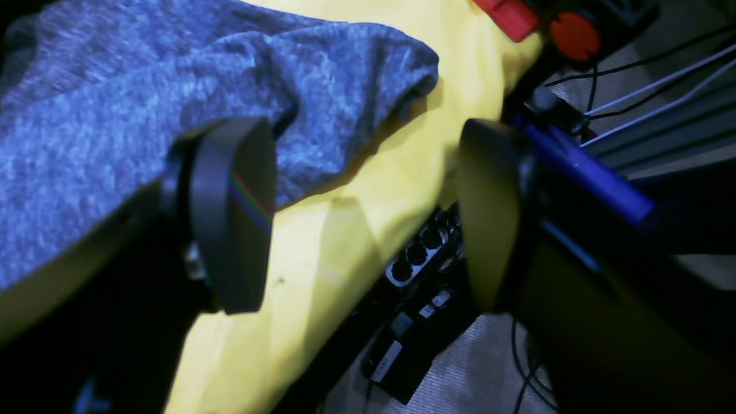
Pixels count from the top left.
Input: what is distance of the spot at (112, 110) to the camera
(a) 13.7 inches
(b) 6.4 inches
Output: b
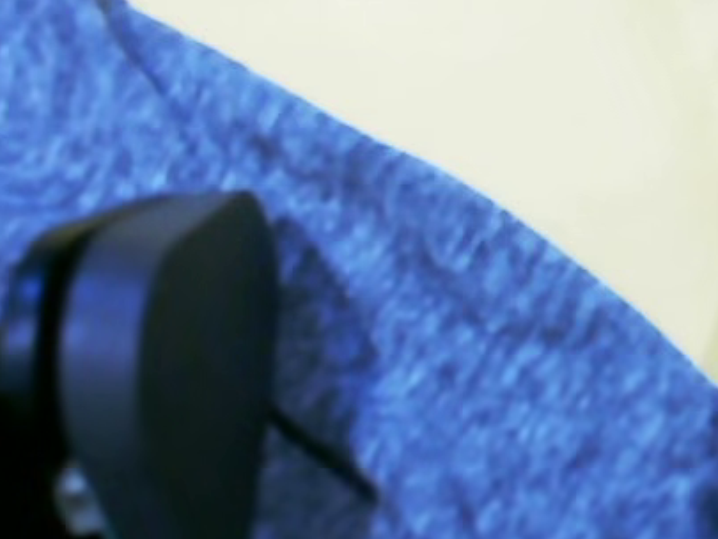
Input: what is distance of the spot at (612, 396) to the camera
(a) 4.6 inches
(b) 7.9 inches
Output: a
